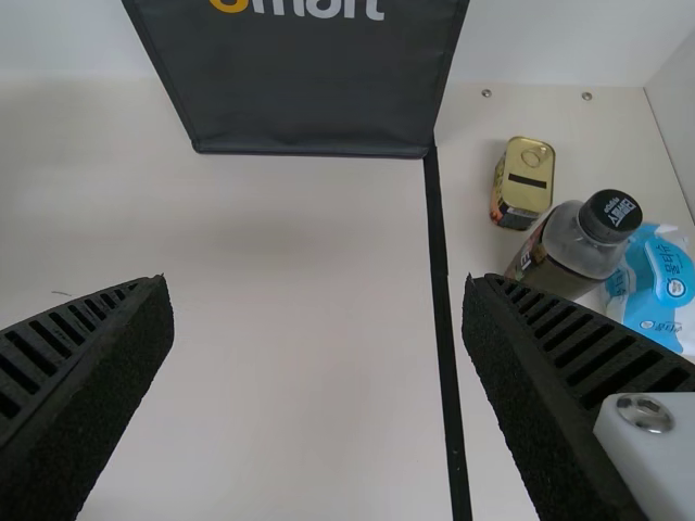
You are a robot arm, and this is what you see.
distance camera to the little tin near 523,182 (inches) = 18.5
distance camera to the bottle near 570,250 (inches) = 13.5
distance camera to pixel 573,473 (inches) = 2.4
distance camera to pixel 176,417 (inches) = 16.0
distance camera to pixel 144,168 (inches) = 20.6
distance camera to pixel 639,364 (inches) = 3.0
